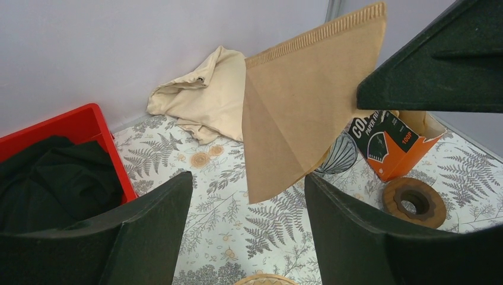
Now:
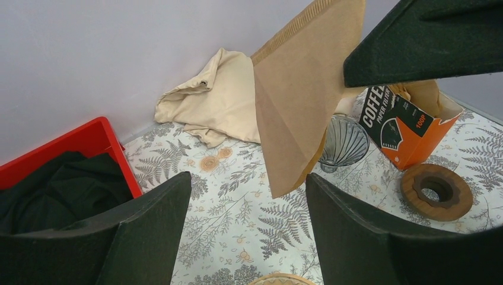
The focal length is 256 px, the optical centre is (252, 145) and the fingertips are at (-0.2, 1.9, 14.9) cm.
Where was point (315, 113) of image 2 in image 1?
[319, 127]
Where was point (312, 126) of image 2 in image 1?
[315, 139]
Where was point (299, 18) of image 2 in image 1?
[310, 34]
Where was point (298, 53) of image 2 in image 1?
[304, 67]
